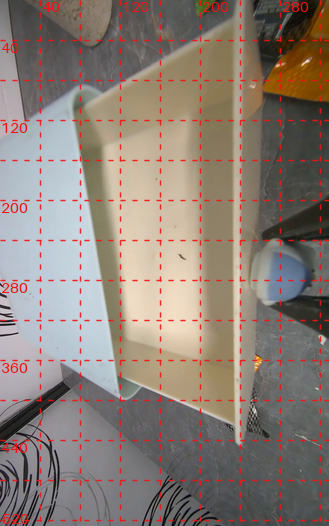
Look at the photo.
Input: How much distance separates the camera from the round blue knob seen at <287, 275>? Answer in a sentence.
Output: I'd estimate 69 mm.
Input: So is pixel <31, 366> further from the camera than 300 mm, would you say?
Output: yes
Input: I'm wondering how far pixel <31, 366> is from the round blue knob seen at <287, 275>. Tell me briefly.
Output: Looks like 705 mm.
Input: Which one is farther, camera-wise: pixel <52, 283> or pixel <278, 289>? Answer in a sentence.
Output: Pixel <52, 283> is deeper.
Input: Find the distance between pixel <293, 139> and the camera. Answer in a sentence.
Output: It's 166 mm away.
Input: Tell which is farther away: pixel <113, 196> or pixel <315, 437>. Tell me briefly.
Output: Pixel <315, 437>, by depth.
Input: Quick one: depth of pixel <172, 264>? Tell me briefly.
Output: Roughly 131 mm from the viewpoint.
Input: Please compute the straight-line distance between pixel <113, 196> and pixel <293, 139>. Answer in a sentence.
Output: It comes to 160 mm.
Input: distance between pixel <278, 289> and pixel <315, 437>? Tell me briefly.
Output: Just about 286 mm.
